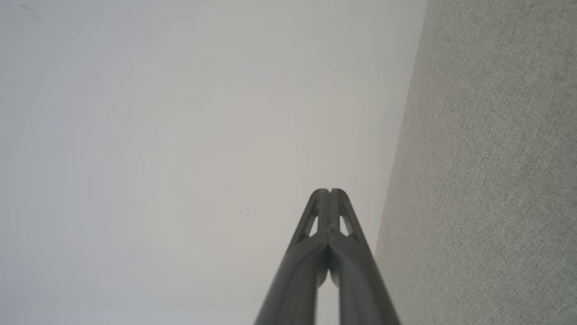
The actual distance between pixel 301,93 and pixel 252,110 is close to 8 centimetres.
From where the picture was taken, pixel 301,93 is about 48 centimetres away.
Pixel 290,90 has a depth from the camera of 48 centimetres.
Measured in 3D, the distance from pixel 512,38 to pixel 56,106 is 60 centimetres.
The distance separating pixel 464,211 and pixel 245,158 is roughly 38 centimetres.
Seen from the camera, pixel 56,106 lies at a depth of 50 centimetres.
